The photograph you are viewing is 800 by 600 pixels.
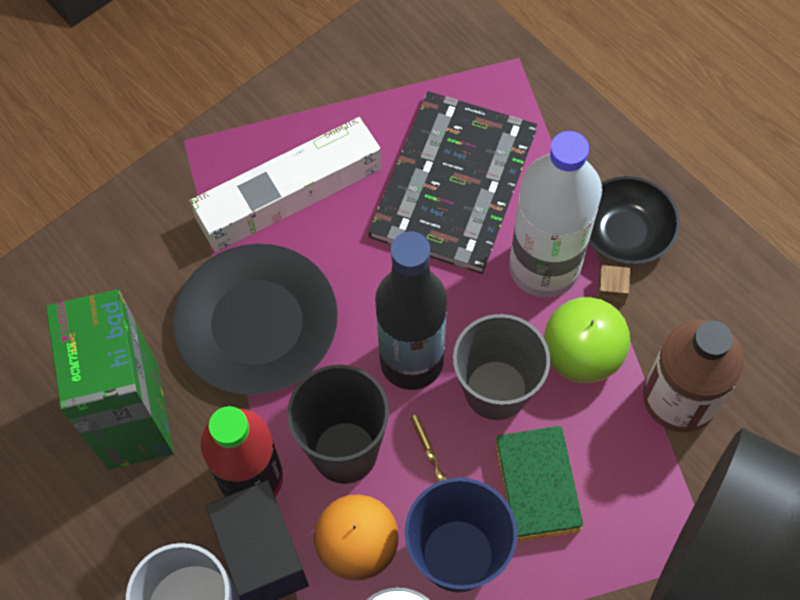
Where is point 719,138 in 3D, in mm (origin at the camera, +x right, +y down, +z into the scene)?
(589, -298, 2283)

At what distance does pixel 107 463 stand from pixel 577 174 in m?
0.48

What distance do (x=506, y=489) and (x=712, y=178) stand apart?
1.32m

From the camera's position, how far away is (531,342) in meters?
1.10

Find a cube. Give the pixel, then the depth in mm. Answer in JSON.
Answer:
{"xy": [613, 284], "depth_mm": 1159}

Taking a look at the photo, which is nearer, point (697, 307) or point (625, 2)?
point (697, 307)

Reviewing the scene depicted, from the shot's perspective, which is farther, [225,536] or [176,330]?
[176,330]

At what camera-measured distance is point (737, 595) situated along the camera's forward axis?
19.03 inches

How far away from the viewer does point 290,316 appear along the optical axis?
117.5cm

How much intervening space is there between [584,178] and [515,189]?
211mm

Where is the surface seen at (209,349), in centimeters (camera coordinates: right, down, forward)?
(-17.8, 4.6, 115.7)

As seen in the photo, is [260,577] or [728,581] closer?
[728,581]

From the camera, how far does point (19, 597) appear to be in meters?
1.07

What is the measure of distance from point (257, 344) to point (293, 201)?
146 mm

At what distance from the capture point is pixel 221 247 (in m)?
1.20

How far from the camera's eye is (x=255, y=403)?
3.751ft

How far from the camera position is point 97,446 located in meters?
1.06

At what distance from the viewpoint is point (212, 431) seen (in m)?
0.98
